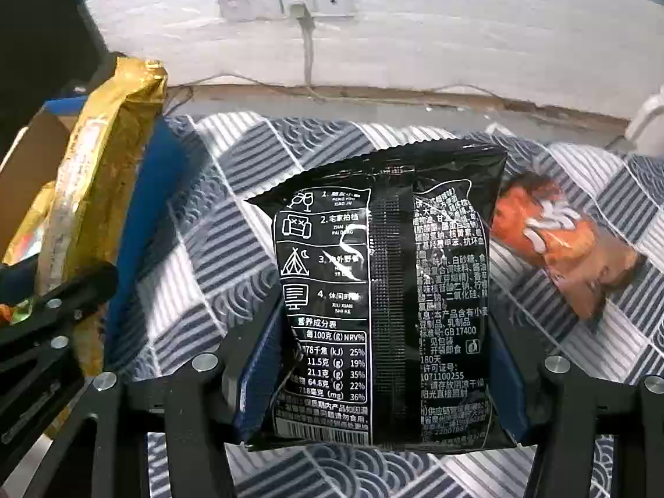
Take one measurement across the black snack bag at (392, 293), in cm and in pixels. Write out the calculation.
True size ~ 5.9 cm
Edge pixels: (282, 291), (488, 296)
Size in pixels = sqrt((488 - 282)**2 + (296 - 291)**2) = 206 px
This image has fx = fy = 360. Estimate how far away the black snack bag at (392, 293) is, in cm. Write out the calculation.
Distance from the camera = focal length * true size / size in pixels = 360 * 5.9 / 206 = 10.3 cm
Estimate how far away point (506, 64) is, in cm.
80.0
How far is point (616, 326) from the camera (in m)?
0.28
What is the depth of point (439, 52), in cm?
80.6
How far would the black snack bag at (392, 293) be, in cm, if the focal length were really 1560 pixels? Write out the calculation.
Distance from the camera = focal length * true size / size in pixels = 1560 * 5.9 / 206 = 44.7 cm
